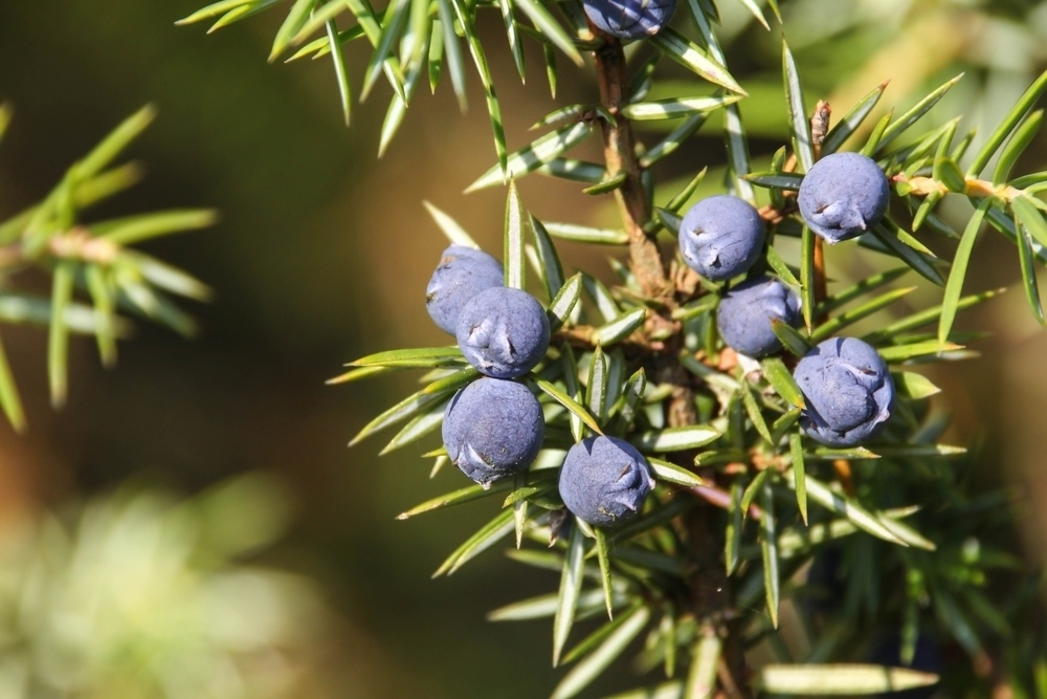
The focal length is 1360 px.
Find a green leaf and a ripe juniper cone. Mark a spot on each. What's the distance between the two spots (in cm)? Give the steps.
Green leaf: pixel (769, 553), depth ≈ 10.4 cm
Ripe juniper cone: pixel (844, 392), depth ≈ 9.3 cm
Gap in the image plane ≈ 1.3 cm
Depth gap = 10.4 - 9.3 = 1.1 cm
Total distance = sqrt(gap in the image plane^2 + depth gap^2) = sqrt(1.3^2 + 1.1^2) = 1.7 cm
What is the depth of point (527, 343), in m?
0.091
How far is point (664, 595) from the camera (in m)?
0.115
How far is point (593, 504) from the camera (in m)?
0.092
